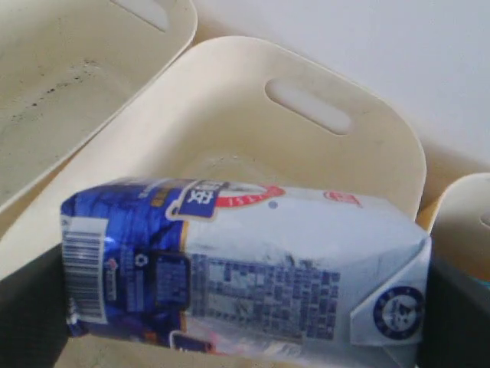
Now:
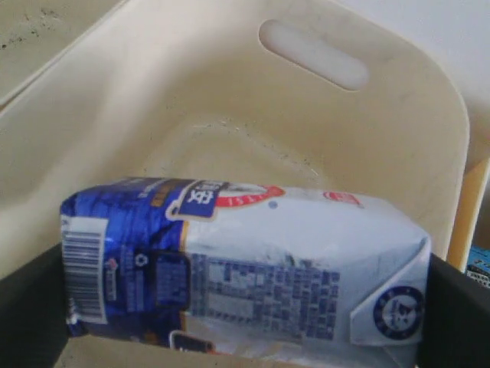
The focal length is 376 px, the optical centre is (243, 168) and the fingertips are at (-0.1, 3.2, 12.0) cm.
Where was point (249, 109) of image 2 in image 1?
[256, 146]
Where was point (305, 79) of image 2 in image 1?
[302, 124]
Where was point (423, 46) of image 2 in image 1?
[392, 103]
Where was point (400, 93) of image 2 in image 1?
[377, 139]
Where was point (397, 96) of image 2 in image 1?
[374, 141]
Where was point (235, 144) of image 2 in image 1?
[244, 175]
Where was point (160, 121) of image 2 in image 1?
[181, 156]
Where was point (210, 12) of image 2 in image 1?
[226, 72]
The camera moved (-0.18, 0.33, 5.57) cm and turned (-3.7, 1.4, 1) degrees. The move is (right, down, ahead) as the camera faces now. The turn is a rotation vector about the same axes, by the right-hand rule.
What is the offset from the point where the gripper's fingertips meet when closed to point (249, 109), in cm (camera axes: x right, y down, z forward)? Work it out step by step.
In image 1: (256, 146)
Lens distortion: small
Without the rotation = (256, 146) rotated by (3.7, -1.4, -1) degrees = (246, 121)
Parallax in y = 121 - 109 = 12 px
Pixels from centre = 121 - 168 = -47 px
Depth = (focal length * move down - pixels from centre * move ahead) / parallax = (376 * 0.33 - (-47) * 5.57) / 12 = (124.08 - (-261.79)) / 12 = 385.87 / 12 = 32.2 cm
Right of the camera = (x - centre x) * depth / focal length = (249 - 243) * 32.2 / 376 = 0.5 cm
Down from the camera = (y - centre y) * depth / focal length = (109 - 168) * 32.2 / 376 = -5.1 cm
From the fingertips = (right, down, depth) - fingertips = (0.5, -5.1, 32.2) - (-0.1, 3.2, 12.0) = (0.6, -8.3, 20.2) cm
Is that point where the fingertips would close? no
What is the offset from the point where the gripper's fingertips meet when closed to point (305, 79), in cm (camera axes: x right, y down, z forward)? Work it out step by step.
In image 1: (302, 124)
Lens distortion: small
Without the rotation = (302, 124) rotated by (3.7, -1.4, -1) degrees = (292, 98)
Parallax in y = 98 - 79 = 19 px
Pixels from centre = 98 - 168 = -70 px
Depth = (focal length * move down - pixels from centre * move ahead) / parallax = (376 * 0.33 - (-70) * 5.57) / 19 = (124.08 - (-389.9)) / 19 = 513.98 / 19 = 27.1 cm
Right of the camera = (x - centre x) * depth / focal length = (305 - 243) * 27.1 / 376 = 4.5 cm
Down from the camera = (y - centre y) * depth / focal length = (79 - 168) * 27.1 / 376 = -6.4 cm
From the fingertips = (right, down, depth) - fingertips = (4.5, -6.4, 27.1) - (-0.1, 3.2, 12.0) = (4.6, -9.6, 15.1) cm
Is that point where the fingertips would close? no
